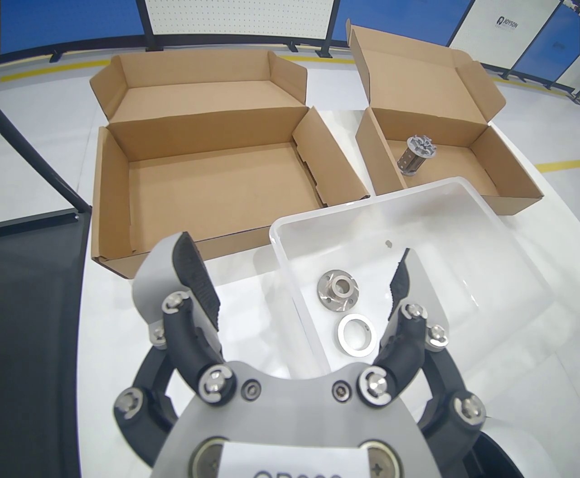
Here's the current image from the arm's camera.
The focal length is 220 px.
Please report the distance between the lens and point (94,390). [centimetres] 21.6
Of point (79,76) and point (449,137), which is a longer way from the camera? point (79,76)
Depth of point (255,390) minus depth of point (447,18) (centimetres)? -153.9
